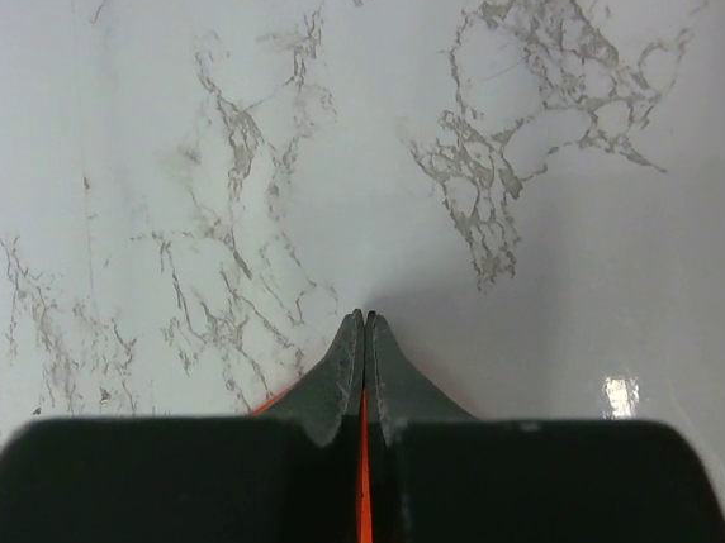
### Pixel column 384, row 227 is less than 9 centimetres from camera, true?
No

### What's the distance between pixel column 27, row 142 and pixel column 715, row 68?
23.9 centimetres

### In this image, is pixel column 715, row 68 over 7 centimetres away from the camera?
Yes

### Now determine: pixel column 664, row 330 or pixel column 422, row 315, which is farther from the camera?
Pixel column 422, row 315

### What's the range from the camera to pixel column 394, row 353?
11.1 centimetres

### I need to know which is nearer the camera, pixel column 27, row 142 or pixel column 464, row 317.
Pixel column 464, row 317

### Can you measure pixel column 664, row 330 to pixel column 384, row 227?
8.1 centimetres

